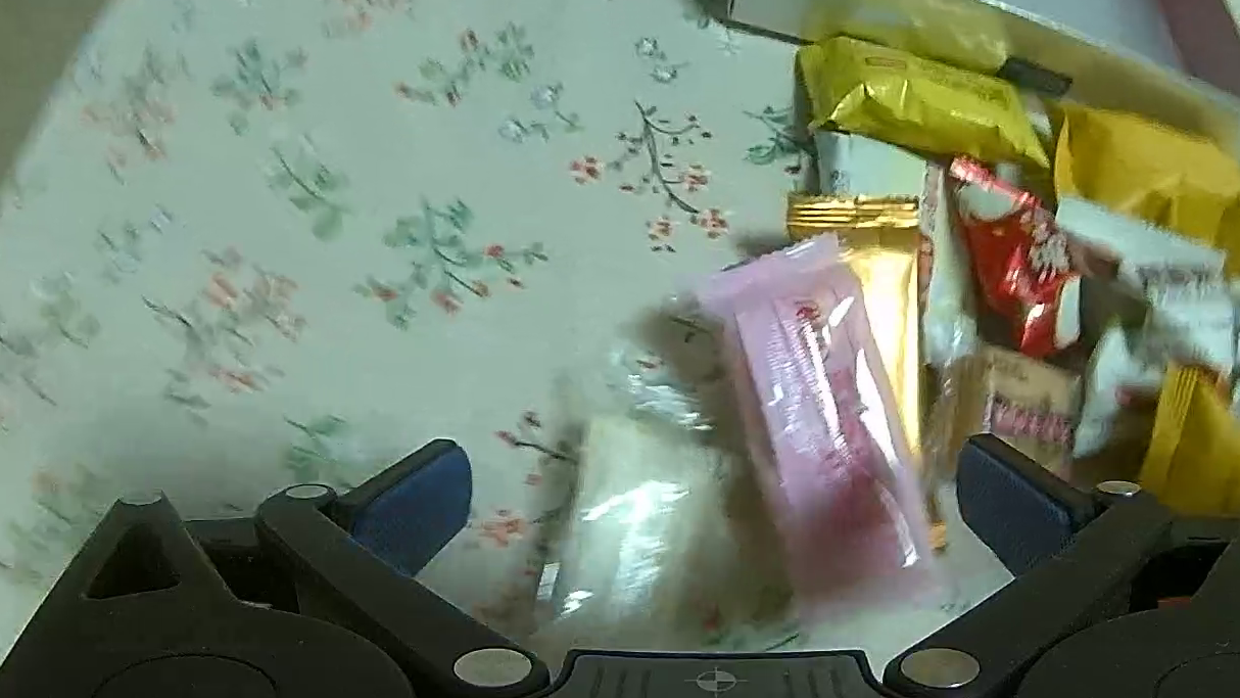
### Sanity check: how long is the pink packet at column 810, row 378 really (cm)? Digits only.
8.9

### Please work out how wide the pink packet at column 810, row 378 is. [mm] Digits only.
36

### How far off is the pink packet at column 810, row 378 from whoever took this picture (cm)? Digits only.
17.9

